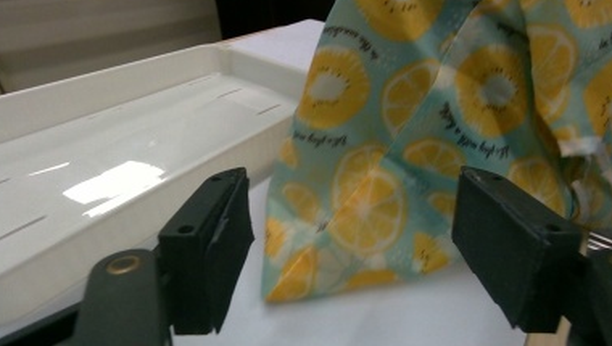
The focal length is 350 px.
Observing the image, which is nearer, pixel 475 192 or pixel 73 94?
pixel 475 192

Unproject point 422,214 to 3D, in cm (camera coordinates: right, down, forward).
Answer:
(6.7, 2.4, 19.9)

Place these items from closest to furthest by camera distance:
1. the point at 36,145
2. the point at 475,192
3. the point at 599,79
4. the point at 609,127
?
the point at 475,192
the point at 599,79
the point at 609,127
the point at 36,145

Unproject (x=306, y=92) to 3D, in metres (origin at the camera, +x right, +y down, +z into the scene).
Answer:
(0.001, -0.046, 0.197)

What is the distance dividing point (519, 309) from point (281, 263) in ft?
0.46

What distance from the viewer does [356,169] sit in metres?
0.20

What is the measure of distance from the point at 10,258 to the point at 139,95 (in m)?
0.22

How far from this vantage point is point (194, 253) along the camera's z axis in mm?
69

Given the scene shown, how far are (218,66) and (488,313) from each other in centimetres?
39.7

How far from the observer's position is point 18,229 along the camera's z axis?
0.24 metres

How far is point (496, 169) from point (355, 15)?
0.11 m

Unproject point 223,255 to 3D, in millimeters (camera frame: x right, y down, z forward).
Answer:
(-19, 19, 79)

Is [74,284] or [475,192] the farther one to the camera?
[74,284]

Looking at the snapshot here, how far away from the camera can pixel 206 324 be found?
0.07m

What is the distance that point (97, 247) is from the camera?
19.9cm

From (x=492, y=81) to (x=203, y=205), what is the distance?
0.16m

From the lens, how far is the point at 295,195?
0.21 metres

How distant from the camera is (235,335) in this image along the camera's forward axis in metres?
0.18

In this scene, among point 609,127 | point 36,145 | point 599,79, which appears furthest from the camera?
point 36,145

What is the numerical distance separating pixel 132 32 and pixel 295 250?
1.68 m

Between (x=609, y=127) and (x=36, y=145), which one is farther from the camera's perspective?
(x=36, y=145)

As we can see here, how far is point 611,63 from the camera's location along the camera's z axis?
6.51 inches

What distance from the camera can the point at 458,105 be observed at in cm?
17.6
